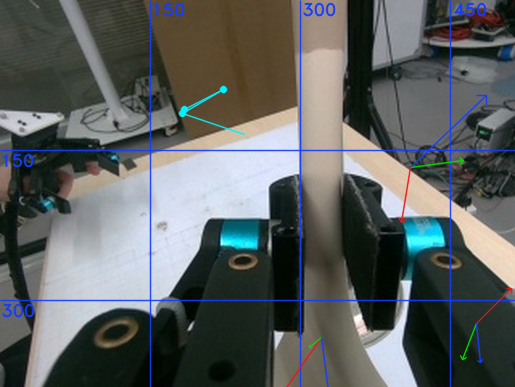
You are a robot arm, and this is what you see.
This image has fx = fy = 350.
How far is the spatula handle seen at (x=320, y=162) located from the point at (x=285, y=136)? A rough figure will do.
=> 614 mm
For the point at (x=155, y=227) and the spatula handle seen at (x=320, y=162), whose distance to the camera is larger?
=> The point at (x=155, y=227)
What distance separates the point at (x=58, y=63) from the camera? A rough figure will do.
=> 2354 mm
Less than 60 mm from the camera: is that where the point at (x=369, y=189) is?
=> No
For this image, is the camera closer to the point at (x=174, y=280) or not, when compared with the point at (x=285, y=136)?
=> Yes
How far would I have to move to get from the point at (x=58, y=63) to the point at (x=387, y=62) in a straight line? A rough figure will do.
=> 2161 mm
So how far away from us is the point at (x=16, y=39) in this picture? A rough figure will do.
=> 2228 mm
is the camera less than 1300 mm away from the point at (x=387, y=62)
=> No
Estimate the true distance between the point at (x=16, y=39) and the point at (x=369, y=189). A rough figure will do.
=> 2756 mm
